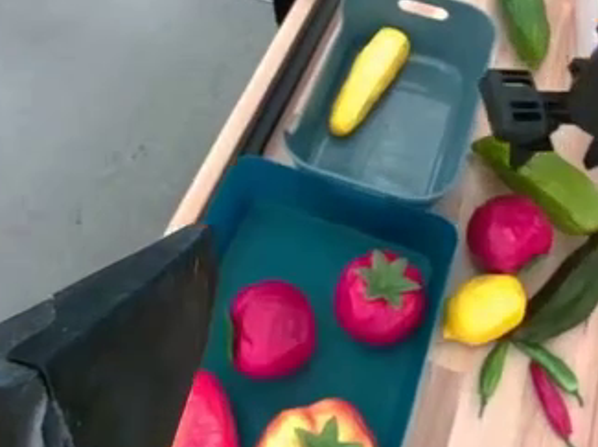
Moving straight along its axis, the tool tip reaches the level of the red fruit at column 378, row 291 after 26.6 centimetres.
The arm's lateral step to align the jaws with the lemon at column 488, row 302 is 8.4 centimetres right.
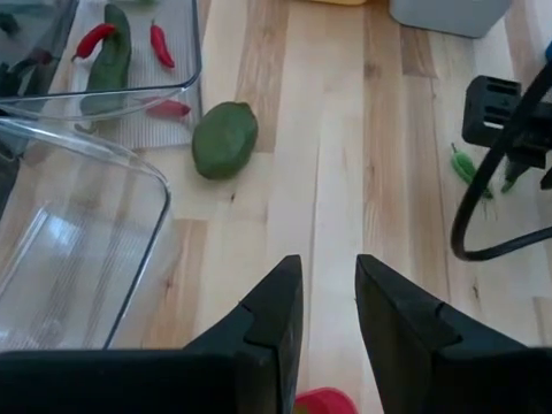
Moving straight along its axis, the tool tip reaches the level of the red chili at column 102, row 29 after 29.7 centimetres.
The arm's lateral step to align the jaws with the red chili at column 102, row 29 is 19.6 centimetres left.
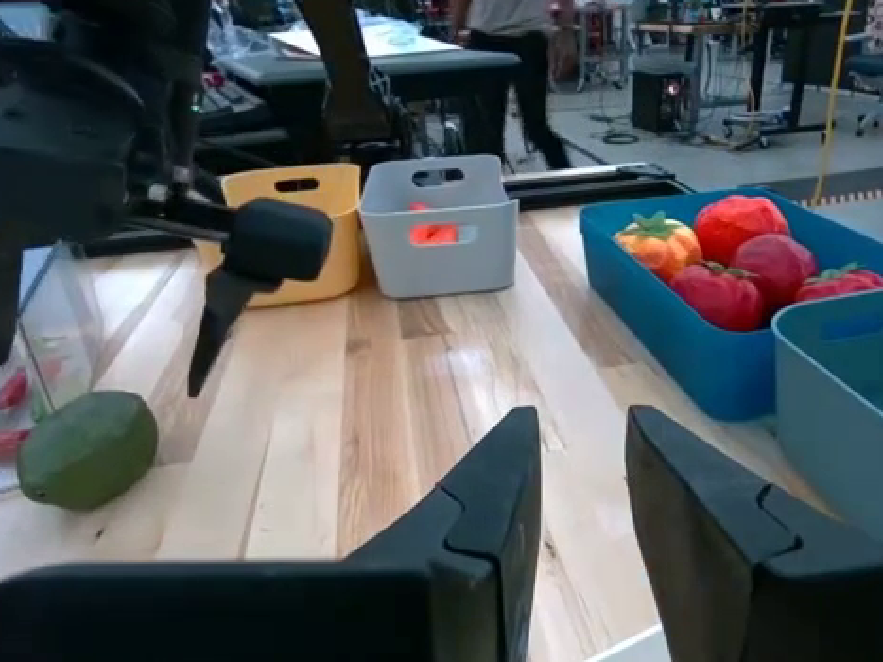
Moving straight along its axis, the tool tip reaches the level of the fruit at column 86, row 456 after 17.4 centimetres.
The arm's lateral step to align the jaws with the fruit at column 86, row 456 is 23.8 centimetres left.
